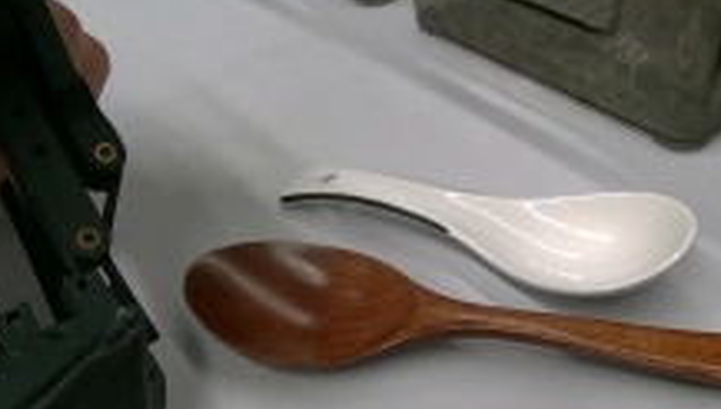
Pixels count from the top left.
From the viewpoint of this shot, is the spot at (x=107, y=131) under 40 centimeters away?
yes
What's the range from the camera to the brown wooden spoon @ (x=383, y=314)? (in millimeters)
Around 189 millimeters.
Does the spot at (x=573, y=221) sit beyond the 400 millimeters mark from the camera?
no
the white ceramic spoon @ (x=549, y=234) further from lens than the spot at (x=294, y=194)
no
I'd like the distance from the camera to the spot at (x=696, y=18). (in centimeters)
The spot at (x=696, y=18) sits about 20.9 centimeters away.
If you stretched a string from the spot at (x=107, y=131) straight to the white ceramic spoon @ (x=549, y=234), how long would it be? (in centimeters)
About 11.9 centimeters.
